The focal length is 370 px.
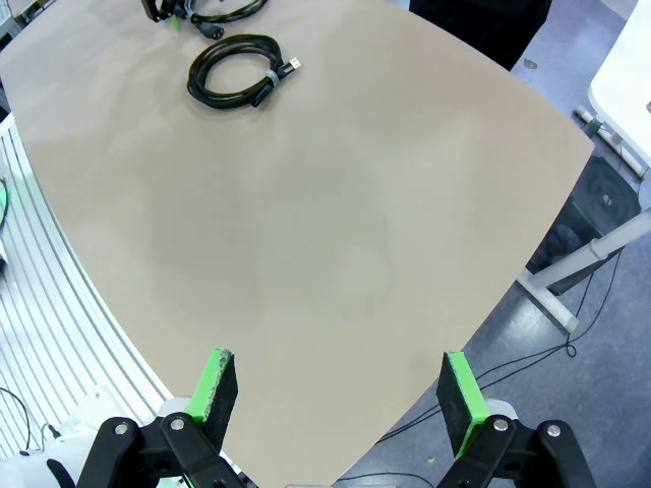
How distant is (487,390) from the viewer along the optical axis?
3.824ft

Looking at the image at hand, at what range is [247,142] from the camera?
422 mm

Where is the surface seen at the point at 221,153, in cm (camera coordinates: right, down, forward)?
(-12.7, -11.9, 42.0)

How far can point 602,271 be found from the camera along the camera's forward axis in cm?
125.4

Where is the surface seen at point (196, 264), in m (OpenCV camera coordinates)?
(-0.140, 0.014, 0.380)

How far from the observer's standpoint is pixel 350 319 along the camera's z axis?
35.7cm

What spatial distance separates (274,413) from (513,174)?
37.8cm

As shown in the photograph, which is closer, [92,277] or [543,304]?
[92,277]

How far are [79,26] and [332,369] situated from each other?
0.83 meters

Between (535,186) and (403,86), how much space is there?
21.0 cm

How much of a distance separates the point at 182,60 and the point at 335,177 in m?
0.32

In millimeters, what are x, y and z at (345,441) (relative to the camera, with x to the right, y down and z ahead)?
(18, 183, 322)

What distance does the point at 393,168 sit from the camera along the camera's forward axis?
0.40 m

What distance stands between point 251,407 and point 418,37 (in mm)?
531

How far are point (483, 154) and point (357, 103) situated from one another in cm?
16.7

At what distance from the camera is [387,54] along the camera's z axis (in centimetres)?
45.7

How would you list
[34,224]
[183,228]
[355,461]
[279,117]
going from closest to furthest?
[355,461], [183,228], [279,117], [34,224]

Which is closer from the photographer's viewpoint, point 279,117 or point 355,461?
point 355,461

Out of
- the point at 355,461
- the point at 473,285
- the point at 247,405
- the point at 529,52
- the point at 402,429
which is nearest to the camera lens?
the point at 355,461

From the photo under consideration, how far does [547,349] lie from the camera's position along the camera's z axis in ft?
3.90

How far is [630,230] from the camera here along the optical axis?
2.143ft

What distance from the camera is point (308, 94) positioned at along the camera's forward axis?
0.44 m

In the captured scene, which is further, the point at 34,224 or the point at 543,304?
the point at 543,304
